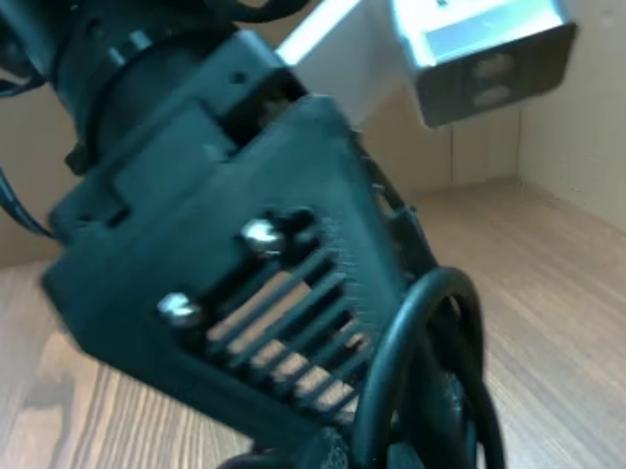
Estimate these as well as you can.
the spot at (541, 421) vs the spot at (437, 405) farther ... The spot at (541, 421).
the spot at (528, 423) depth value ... 408 millimeters.
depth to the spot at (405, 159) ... 833 millimeters.
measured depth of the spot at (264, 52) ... 123 millimeters.
